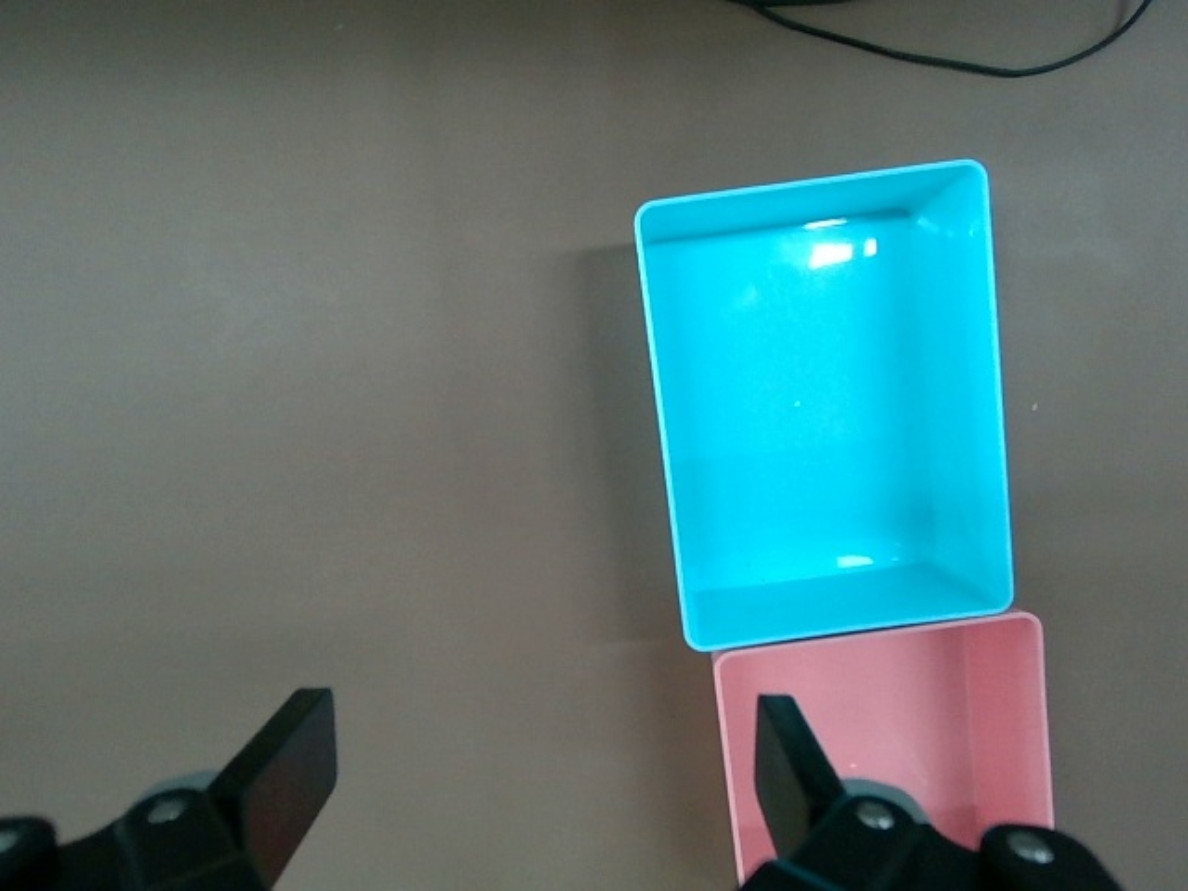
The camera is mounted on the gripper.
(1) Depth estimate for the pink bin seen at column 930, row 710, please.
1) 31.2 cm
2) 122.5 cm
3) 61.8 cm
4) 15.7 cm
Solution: 3
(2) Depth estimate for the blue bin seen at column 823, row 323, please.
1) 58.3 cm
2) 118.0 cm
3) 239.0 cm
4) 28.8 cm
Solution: 1
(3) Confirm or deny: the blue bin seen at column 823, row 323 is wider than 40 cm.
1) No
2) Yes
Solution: 1
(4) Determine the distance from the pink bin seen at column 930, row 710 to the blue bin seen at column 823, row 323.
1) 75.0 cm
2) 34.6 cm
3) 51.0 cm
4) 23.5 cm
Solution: 2
